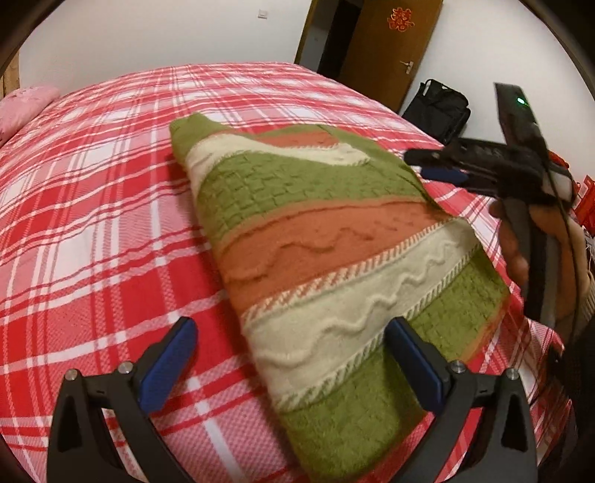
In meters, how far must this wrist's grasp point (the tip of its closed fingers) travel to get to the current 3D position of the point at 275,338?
0.05

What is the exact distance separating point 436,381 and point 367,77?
2.76m

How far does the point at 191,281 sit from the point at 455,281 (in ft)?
0.58

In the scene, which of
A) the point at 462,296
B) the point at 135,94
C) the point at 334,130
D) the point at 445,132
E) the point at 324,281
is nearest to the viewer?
the point at 324,281

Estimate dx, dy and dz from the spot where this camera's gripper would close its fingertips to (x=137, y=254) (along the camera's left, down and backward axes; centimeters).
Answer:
(10.6, -3.4, -0.2)

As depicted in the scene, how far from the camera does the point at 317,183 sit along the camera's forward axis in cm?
12.8

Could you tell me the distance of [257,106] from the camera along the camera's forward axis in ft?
1.04

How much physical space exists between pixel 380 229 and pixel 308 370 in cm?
8.7

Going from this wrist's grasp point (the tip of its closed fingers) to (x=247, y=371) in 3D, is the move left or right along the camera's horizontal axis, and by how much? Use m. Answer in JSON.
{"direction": "left", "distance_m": 0.022}

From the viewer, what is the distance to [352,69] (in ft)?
6.31

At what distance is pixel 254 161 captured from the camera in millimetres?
122

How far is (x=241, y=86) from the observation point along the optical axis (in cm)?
41.7

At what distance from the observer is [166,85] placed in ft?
1.32

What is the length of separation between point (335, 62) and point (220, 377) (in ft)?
13.66

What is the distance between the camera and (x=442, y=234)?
0.14 metres

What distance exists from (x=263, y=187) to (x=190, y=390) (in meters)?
0.11

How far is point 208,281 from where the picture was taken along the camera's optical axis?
0.13 meters

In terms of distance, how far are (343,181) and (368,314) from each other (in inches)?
3.51

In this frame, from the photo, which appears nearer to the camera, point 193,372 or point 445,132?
point 193,372

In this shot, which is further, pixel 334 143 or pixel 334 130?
pixel 334 130

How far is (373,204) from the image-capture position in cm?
13.8

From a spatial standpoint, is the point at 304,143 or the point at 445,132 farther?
the point at 445,132

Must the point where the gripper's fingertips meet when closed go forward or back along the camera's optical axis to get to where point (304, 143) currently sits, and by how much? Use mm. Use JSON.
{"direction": "forward", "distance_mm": 64}

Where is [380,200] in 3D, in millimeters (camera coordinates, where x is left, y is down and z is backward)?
(-62, -36, -146)

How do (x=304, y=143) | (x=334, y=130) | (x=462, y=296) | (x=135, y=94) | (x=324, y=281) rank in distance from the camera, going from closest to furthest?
(x=324, y=281), (x=462, y=296), (x=304, y=143), (x=334, y=130), (x=135, y=94)

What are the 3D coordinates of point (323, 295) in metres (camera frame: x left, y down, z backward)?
(-0.013, 0.017, -0.090)

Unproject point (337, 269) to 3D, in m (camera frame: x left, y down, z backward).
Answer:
(-0.020, 0.007, -0.097)
